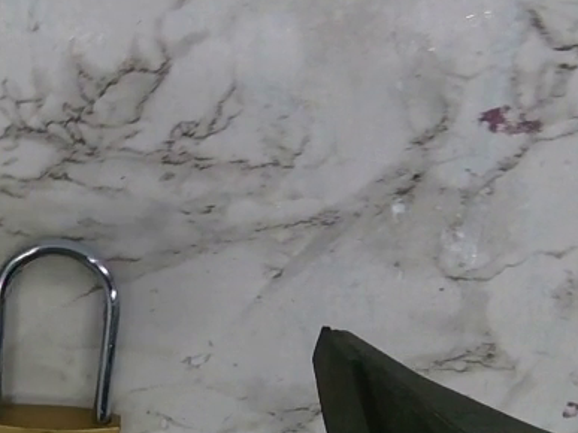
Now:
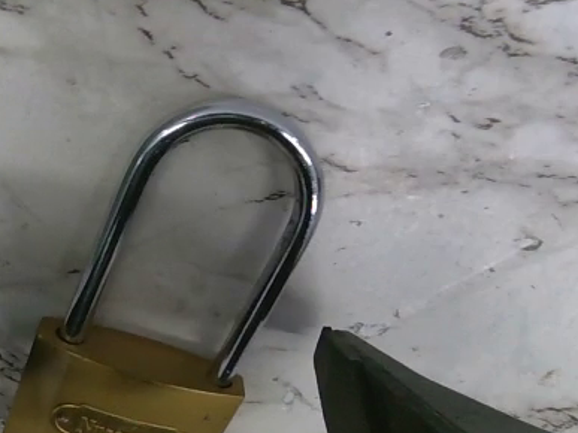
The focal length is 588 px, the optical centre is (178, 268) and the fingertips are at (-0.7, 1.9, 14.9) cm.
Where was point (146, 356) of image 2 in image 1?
[47, 416]
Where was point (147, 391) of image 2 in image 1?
out of view
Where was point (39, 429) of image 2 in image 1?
out of view
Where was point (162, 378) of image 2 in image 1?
[59, 427]
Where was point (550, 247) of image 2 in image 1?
[289, 271]
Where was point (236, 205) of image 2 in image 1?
[73, 300]
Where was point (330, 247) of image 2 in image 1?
[144, 311]
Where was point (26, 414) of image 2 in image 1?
out of view
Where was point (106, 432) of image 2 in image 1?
out of view
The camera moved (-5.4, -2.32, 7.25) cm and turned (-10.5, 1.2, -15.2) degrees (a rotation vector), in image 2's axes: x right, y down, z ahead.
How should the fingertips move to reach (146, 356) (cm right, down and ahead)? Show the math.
In image 1: (47, 416)
Lens distortion: small
With the camera's turn undone = (47, 416) rotated by (10.5, -1.2, 15.2) degrees = (18, 267)
Shift in x = 18 - 146 = -128 px
Pixels from centre = 18 - 178 = -160 px
Depth = (focal length * move right - pixels from centre * move ahead) / shift = (588 * (-5.4) - (-160) * 7.25) / (-128) = (-3175.2 - (-1160)) / (-128) = -2015.2 / (-128) = 15.7 cm
Right of the camera = (x - centre x) * depth / focal length = (146 - 178) * 15.7 / 588 = -0.9 cm
Down from the camera = (y - centre y) * depth / focal length = (356 - 268) * 15.7 / 588 = 2.3 cm
From the fingertips = (right, down, depth) - fingertips = (-0.9, 2.3, 15.7) - (-0.7, 1.9, 14.9) = (-0.2, 0.4, 0.8) cm
Would closing now pinch that exact spot? yes
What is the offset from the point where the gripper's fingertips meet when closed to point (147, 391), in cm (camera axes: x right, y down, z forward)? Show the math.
In image 1: out of view, so can't triangulate
Depth ≈ 14.9 cm
Right of the camera = (x - centre x) * depth / focal length = (147 - 178) * 14.9 / 588 = -0.8 cm
Down from the camera = (y - centre y) * depth / focal length = (391 - 268) * 14.9 / 588 = 3.1 cm
From the fingertips = (right, down, depth) - fingertips = (-0.8, 3.1, 14.9) - (-0.7, 1.9, 14.9) = (-0.1, 1.2, 0.0) cm
Would closing now pinch that exact spot? yes
